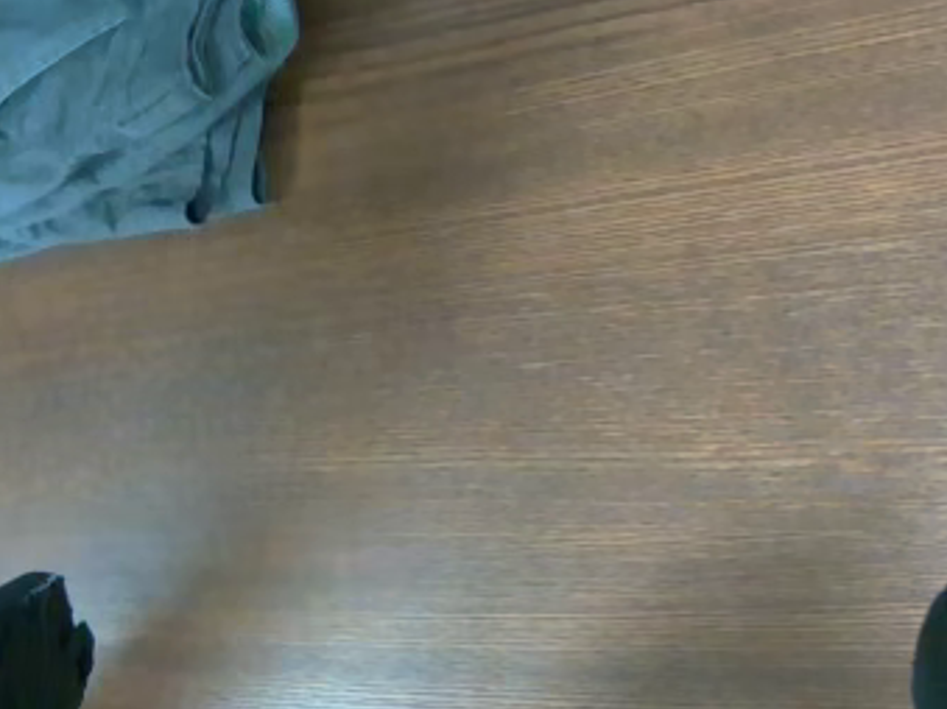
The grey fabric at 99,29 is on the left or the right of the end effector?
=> Left
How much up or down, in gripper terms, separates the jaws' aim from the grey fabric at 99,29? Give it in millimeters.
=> Up 6 millimeters
